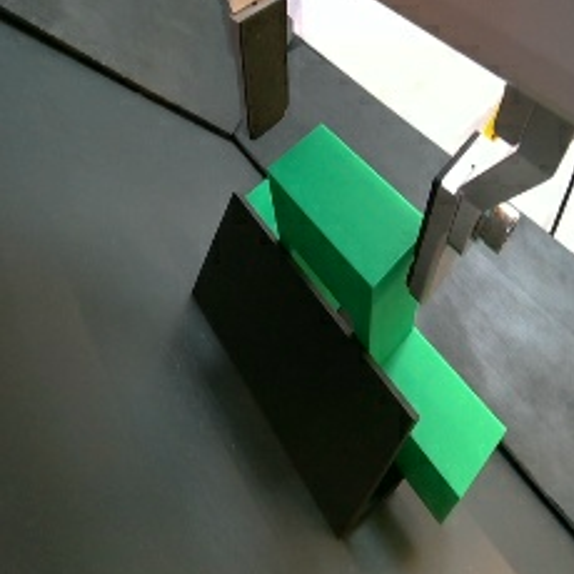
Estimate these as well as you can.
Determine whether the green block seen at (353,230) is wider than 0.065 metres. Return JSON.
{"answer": false}
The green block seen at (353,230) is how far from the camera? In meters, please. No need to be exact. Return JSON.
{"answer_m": 0.14}
